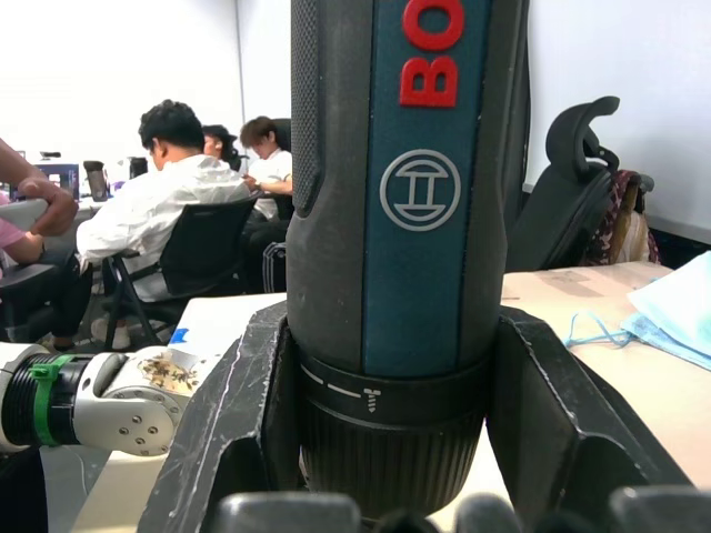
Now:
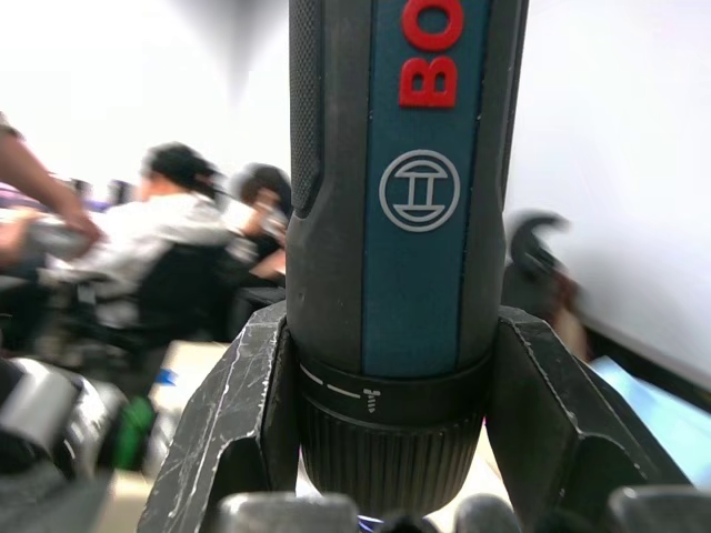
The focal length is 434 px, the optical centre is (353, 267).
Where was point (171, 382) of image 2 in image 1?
[184, 340]
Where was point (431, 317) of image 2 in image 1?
on the gripper
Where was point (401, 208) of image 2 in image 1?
moved
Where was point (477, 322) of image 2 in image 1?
on the gripper
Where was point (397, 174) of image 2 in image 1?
moved
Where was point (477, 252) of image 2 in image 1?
on the gripper
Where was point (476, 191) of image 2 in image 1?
on the gripper
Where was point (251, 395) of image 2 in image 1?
on the gripper
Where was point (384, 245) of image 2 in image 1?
moved
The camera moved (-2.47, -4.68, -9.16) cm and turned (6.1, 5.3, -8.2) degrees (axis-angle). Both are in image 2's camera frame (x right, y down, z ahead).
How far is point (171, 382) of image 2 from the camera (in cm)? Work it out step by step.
Match in image 1: (184, 340)
Lens distortion: small
With the camera's turn undone = (184, 340) rotated by (-6.1, -5.3, 8.2) degrees = (119, 363)
Parallax in x = 119 − 171 = -52 px
Pixels from centre = 119 − 353 = -234 px
Depth = (focal length × move right − pixels from centre × move ahead) / parallax = (434 × (-2.47) − (-234) × (-9.16)) / (-52) = (-1071.98 − 2143.44) / (-52) = -3215.42 / (-52) = 61.8 cm
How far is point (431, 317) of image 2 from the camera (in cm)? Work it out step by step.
Match in image 1: it moves with the camera, so can't triangulate
Depth ≈ 6.7 cm
